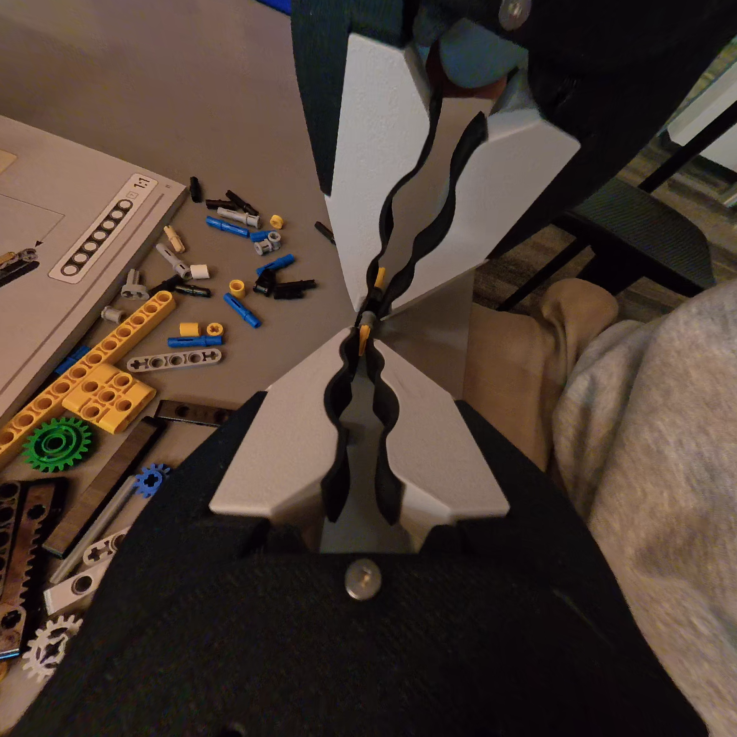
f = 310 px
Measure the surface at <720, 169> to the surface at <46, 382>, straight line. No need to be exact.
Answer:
~359 centimeters
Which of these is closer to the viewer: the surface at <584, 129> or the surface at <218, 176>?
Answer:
the surface at <584, 129>
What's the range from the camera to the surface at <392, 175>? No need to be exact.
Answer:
~9 centimeters
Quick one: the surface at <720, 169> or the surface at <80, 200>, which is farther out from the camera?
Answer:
the surface at <720, 169>
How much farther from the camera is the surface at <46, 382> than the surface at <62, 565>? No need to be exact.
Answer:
~2 centimeters
